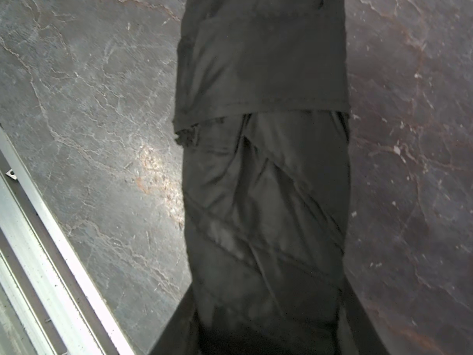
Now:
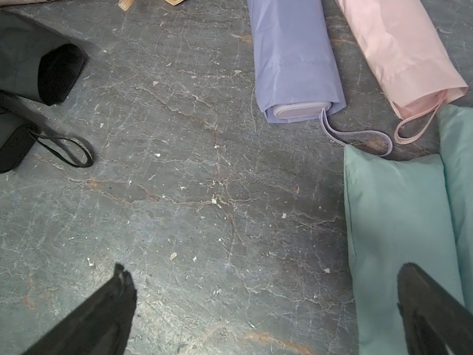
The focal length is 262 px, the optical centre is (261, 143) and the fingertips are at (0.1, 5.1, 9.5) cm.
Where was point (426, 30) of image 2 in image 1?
out of view
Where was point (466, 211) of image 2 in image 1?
out of view
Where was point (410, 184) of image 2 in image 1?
out of view
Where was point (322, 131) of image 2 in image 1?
out of view
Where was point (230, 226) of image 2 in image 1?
[412, 191]
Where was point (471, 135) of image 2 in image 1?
out of view
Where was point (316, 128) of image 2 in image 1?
out of view
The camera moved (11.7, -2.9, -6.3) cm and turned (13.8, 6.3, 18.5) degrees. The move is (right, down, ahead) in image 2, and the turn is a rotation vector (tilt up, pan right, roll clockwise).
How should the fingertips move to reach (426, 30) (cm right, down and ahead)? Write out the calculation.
In image 1: out of view, so can't triangulate
Estimated depth ≈ 23.1 cm
Right of the camera ≈ 14.5 cm
Down from the camera ≈ -9.3 cm
Offset = (right, down, depth) - fingertips = (14.5, -9.3, 23.1) - (0.1, 5.1, 9.5) = (14.4, -14.4, 13.6) cm
Is that point where the fingertips would close? no
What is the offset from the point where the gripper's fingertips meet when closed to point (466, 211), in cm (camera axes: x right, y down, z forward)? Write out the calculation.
In image 1: out of view, so can't triangulate
Estimated depth ≈ 19.2 cm
Right of the camera ≈ 15.1 cm
Down from the camera ≈ 4.7 cm
Offset = (right, down, depth) - fingertips = (15.1, 4.7, 19.2) - (0.1, 5.1, 9.5) = (15.0, -0.4, 9.7) cm
Is that point where the fingertips would close? no
